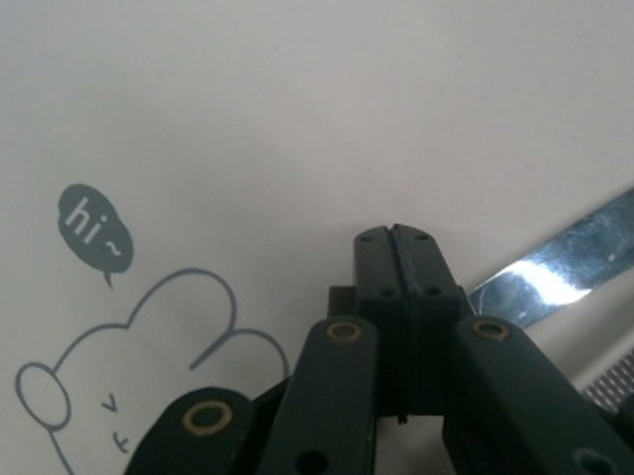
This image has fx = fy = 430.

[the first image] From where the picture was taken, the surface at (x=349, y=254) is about 11.6 cm away.
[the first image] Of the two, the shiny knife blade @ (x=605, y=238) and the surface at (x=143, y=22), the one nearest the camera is the shiny knife blade @ (x=605, y=238).
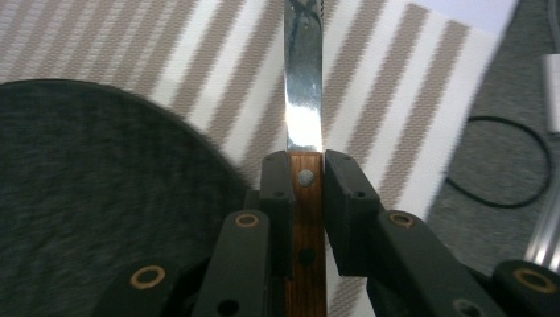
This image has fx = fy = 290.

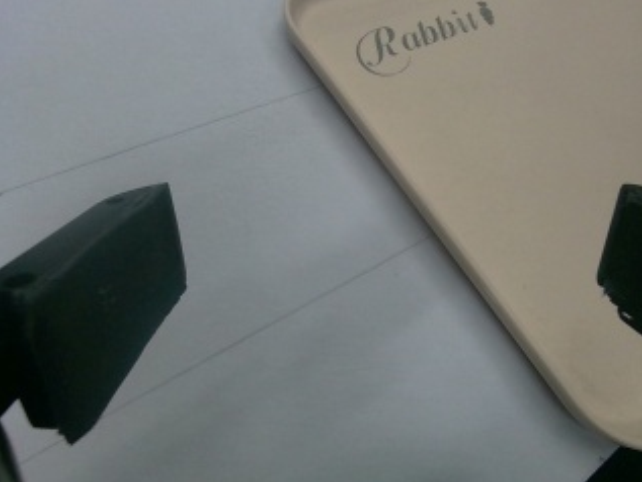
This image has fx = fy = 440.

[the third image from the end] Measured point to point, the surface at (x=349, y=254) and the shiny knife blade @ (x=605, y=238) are 6.4 cm apart.
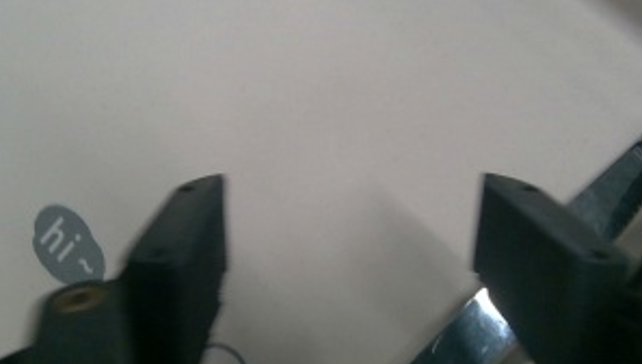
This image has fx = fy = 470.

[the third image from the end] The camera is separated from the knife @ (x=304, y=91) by 9.6 cm.
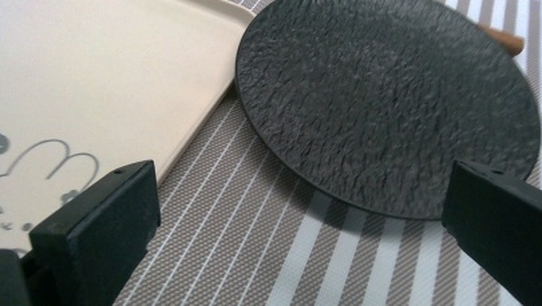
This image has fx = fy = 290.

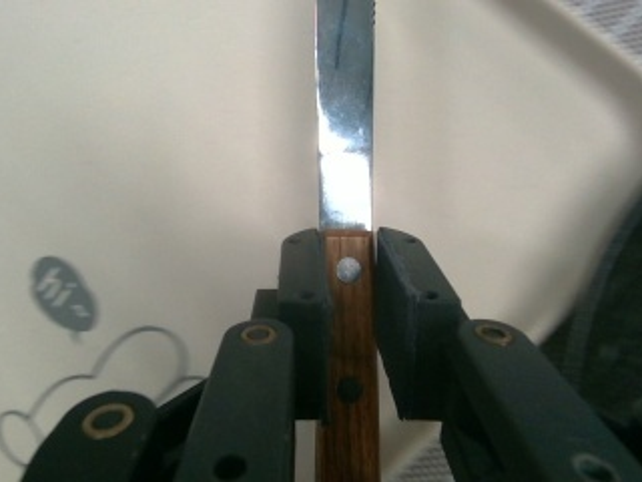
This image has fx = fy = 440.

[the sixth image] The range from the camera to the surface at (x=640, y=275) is 11.6 cm.
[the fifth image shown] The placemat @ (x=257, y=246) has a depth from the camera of 16.3 cm.
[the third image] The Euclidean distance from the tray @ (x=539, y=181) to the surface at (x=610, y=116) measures 7.2 cm.
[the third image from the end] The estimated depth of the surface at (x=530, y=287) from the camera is 8.2 cm.
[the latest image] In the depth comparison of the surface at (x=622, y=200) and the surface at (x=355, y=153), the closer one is the surface at (x=355, y=153).
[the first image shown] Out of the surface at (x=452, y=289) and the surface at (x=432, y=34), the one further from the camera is the surface at (x=432, y=34).
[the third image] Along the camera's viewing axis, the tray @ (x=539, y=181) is 20.4 cm out.
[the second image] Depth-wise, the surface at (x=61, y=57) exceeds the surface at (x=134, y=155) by 2.1 cm.
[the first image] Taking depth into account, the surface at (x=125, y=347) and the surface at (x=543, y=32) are 14.4 cm apart.
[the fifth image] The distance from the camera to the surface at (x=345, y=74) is 21.7 cm.
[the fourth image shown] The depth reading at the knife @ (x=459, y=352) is 13.2 cm.
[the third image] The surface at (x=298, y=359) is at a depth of 15.7 cm.
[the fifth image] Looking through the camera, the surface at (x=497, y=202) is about 7.3 cm away.
